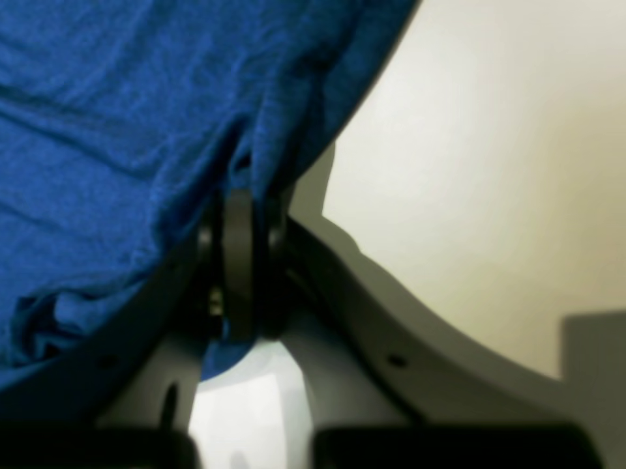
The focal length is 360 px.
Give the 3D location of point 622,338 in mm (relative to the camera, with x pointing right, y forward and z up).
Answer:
(65, 82, -22)

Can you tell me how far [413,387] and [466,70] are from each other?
0.259 ft

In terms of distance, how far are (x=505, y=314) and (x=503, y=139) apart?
42 millimetres

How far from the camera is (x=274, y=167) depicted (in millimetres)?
105

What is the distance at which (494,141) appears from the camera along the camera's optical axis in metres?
0.092

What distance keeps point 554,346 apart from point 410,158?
0.182ft

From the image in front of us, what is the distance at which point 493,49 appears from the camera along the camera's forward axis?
9.2 cm

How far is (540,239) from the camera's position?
8.8cm

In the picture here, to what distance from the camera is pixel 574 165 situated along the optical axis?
8.6 centimetres

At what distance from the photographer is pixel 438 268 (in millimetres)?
97

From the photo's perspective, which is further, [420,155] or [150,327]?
[420,155]

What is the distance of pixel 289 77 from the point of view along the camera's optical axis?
103 mm

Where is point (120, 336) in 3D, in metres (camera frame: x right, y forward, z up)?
(-0.034, 0.060, -0.018)

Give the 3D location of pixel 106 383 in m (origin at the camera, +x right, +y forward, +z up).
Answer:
(-0.031, 0.050, -0.022)

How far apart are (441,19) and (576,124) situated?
4.2 centimetres

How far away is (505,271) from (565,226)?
0.016 meters

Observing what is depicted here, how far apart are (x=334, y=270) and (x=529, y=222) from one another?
0.155ft

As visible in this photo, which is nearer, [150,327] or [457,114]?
[150,327]

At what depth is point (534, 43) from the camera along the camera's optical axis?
89mm

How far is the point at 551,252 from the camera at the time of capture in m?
0.088

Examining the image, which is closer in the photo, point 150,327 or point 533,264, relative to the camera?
point 150,327
